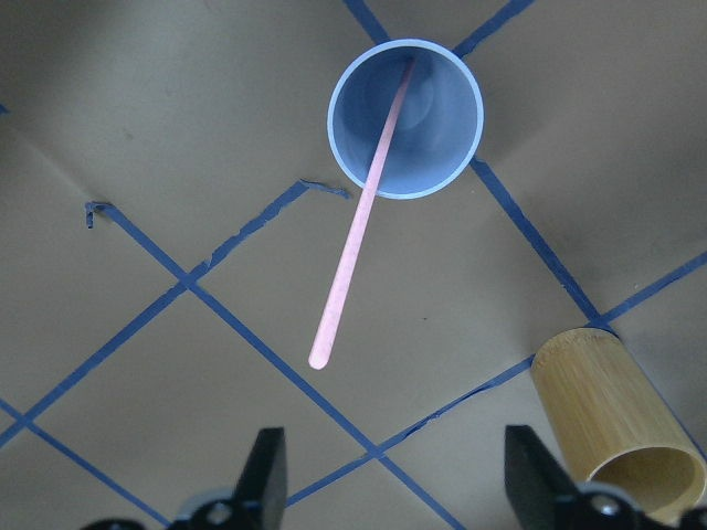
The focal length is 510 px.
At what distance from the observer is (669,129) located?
1.165ft

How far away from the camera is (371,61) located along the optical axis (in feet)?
0.961

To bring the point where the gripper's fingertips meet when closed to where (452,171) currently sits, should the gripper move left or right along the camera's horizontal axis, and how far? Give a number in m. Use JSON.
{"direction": "right", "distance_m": 0.040}

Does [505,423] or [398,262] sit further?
[505,423]

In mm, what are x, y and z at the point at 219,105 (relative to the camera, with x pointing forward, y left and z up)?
(360, 95, 112)

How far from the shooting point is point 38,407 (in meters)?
0.490

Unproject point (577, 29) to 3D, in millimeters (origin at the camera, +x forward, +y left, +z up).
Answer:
(330, -142, 152)

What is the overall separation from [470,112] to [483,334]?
0.723 ft

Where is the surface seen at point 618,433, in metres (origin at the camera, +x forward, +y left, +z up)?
(0.331, -0.169, -0.109)

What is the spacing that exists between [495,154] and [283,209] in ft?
0.530

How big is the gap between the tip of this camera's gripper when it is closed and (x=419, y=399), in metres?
0.319

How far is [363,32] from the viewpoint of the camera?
0.336 meters

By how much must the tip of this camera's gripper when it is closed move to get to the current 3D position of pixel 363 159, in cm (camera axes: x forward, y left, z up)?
(14.0, 0.7, 11.9)

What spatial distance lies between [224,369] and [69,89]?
0.833ft

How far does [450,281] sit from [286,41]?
21.5 cm

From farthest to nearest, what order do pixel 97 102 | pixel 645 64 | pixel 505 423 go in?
pixel 505 423
pixel 97 102
pixel 645 64

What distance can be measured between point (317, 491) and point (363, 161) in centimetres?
37.5

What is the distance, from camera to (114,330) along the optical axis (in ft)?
1.469

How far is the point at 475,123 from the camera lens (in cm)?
26.3

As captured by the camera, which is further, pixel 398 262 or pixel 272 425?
pixel 272 425

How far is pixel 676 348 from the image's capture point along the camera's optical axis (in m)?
0.435

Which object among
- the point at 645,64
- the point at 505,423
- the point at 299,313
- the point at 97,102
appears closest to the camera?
the point at 645,64

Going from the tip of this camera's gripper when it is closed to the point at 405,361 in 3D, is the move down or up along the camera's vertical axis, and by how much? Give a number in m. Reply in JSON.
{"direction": "down", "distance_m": 0.027}

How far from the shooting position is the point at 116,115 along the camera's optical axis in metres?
0.365

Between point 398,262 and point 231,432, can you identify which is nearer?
point 398,262

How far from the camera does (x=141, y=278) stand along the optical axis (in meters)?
0.424

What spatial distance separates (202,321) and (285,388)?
0.318 ft
